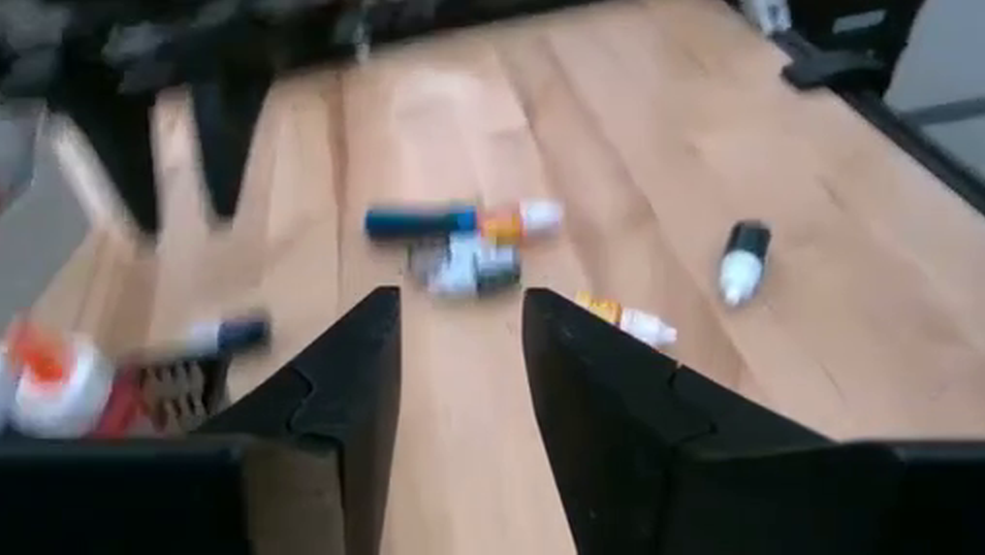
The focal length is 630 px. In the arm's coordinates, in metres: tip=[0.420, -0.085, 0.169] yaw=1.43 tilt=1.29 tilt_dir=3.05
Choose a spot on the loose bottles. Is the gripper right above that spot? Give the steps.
Loose bottles: at (462, 247)
Going straight down, the gripper lands: below the image
Error right in the image ≈ -0.005 m
Error up in the image ≈ 0.190 m
Image right, in the arm's axes = (cos(yaw), sin(yaw)) = (cos(1.43), sin(1.43)) = (0.140, 0.990)
Image up, in the arm's axes = (-sin(yaw), cos(yaw)) = (-0.990, 0.140)
Move = error right * image right + error up * image up = -0.005 * (0.140, 0.990) + 0.190 * (-0.990, 0.140) = (-0.189, 0.022) m
Goal = tip + move = (0.420, -0.085) + (-0.189, 0.022) = (0.231, -0.063) m
Distance to move = sqrt((-0.189)^2 + 0.022^2) = 0.190 m
Lined up (within 0.02 m)? 0.190 >= 0.02, so no
